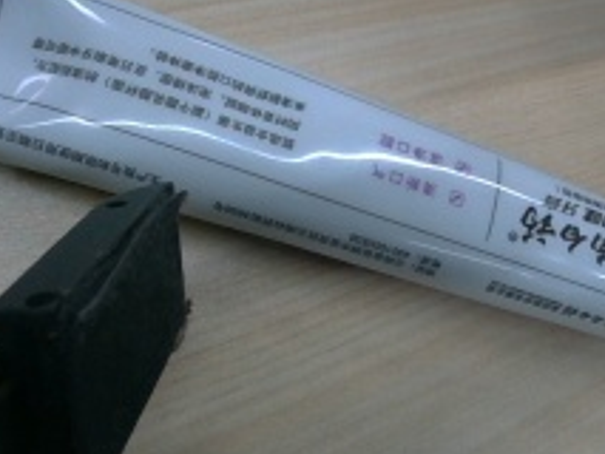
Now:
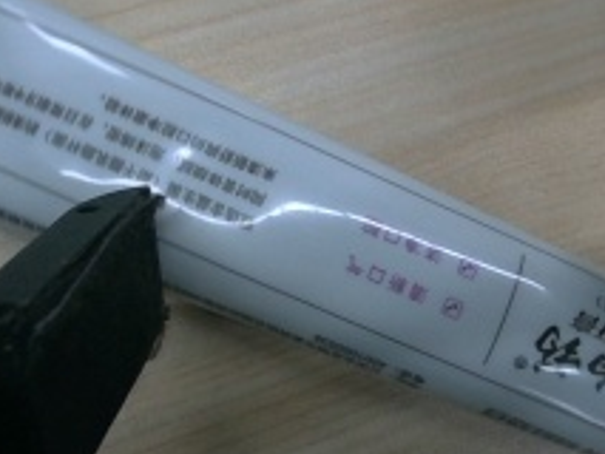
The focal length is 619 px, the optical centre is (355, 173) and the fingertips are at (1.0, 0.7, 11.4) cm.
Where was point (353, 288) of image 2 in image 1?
[379, 189]
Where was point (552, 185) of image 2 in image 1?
[503, 143]
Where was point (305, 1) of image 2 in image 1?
out of view
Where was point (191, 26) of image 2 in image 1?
[211, 3]
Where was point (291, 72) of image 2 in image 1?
[299, 43]
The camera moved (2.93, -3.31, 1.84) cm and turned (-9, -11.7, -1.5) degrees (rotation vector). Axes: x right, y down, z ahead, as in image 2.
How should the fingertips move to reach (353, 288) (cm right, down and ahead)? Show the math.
In image 1: (379, 189)
Lens distortion: small
With the camera's turn undone = (379, 189) rotated by (9, 11.7, 1.5) degrees = (510, 92)
Shift in y = 92 - 288 = -196 px
Pixels from centre = 92 - 173 = -81 px
Depth = (focal length * move down - pixels from centre * move ahead) / shift = (619 * (-3.31) - (-81) * 1.84) / (-196) = (-2048.89 - (-149.04)) / (-196) = -1899.85 / (-196) = 9.7 cm
Right of the camera = (x - centre x) * depth / focal length = (353 - 355) * 9.7 / 619 = 0.0 cm
Down from the camera = (y - centre y) * depth / focal length = (288 - 173) * 9.7 / 619 = 1.8 cm
From the fingertips = (right, down, depth) - fingertips = (0.0, 1.8, 9.7) - (1.0, 0.7, 11.4) = (-1.0, 1.1, -1.7) cm
If I closed now, would that point be between the fingertips? yes
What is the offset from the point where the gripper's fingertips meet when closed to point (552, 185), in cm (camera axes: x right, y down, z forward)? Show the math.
In image 1: (503, 143)
Lens distortion: small
With the camera's turn undone = (503, 143) rotated by (9, 11.7, 1.5) degrees = (653, 44)
Shift in y = 44 - 185 = -141 px
Pixels from centre = 44 - 173 = -129 px
Depth = (focal length * move down - pixels from centre * move ahead) / shift = (619 * (-3.31) - (-129) * 1.84) / (-141) = (-2048.89 - (-237.36)) / (-141) = -1811.53 / (-141) = 12.8 cm
Right of the camera = (x - centre x) * depth / focal length = (552 - 355) * 12.8 / 619 = 4.1 cm
Down from the camera = (y - centre y) * depth / focal length = (185 - 173) * 12.8 / 619 = 0.2 cm
From the fingertips = (right, down, depth) - fingertips = (4.1, 0.2, 12.8) - (1.0, 0.7, 11.4) = (3.1, -0.5, 1.4) cm
If I closed now, would that point be between the fingertips? no
